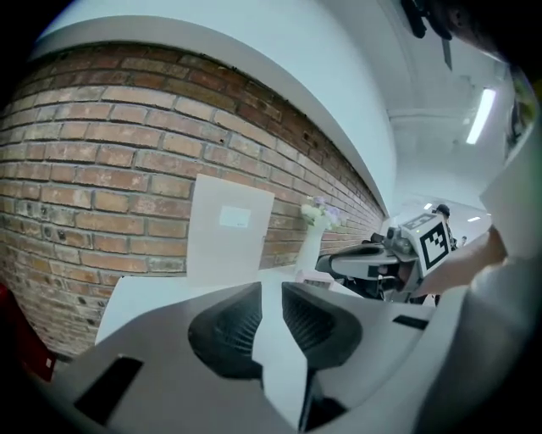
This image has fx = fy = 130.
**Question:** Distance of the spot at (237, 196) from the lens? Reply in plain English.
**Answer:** That's 34.9 centimeters.

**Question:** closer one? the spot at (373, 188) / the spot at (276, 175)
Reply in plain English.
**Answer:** The spot at (276, 175) is closer.

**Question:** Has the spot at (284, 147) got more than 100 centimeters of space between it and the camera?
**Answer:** no

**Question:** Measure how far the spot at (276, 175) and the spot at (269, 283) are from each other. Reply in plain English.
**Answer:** ~42.0 centimeters

